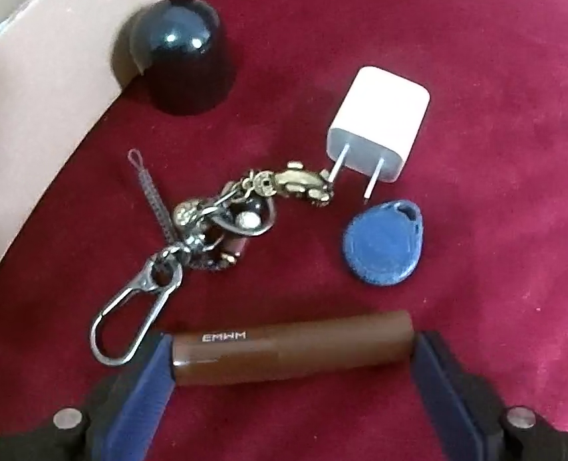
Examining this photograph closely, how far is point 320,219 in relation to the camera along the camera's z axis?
0.469ft

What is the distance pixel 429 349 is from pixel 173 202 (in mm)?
101

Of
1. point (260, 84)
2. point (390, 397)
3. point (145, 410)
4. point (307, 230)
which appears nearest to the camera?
point (145, 410)

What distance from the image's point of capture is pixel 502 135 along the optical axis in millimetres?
153

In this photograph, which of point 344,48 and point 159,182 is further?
point 344,48

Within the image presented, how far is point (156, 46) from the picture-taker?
0.432 feet

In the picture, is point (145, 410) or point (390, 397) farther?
point (390, 397)

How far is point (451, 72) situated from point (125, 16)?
0.142m

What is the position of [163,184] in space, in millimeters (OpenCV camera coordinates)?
(-45, -17, 149)

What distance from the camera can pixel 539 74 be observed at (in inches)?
6.52

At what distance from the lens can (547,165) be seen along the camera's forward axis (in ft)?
0.485

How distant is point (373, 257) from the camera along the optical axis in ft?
0.437

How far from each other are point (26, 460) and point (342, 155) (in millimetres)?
128

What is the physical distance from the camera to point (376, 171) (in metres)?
0.135

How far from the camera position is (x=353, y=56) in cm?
16.9

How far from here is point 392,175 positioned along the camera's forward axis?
139mm

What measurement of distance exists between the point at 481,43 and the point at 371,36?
5.8 centimetres

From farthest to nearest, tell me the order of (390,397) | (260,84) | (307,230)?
(260,84)
(307,230)
(390,397)

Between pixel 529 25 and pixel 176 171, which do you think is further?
pixel 529 25

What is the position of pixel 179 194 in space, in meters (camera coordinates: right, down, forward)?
(-0.038, -0.013, 0.147)

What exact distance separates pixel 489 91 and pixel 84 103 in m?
0.174

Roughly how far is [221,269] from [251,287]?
0.012 m

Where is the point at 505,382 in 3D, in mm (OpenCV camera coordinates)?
(76, 53, 120)
